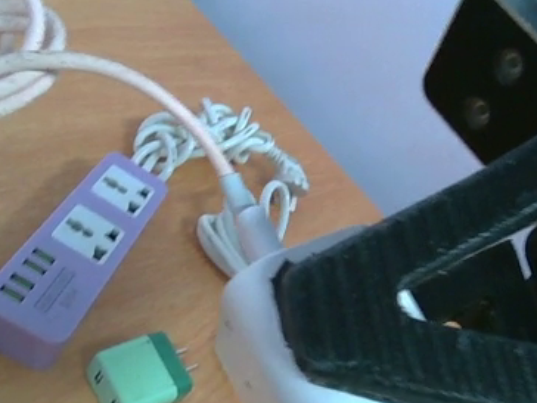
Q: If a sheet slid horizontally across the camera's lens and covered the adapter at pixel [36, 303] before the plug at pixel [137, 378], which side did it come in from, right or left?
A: left
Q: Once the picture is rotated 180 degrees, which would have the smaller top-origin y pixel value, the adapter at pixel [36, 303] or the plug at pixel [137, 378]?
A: the plug
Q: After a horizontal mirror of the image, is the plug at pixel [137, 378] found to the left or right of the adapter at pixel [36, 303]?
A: left
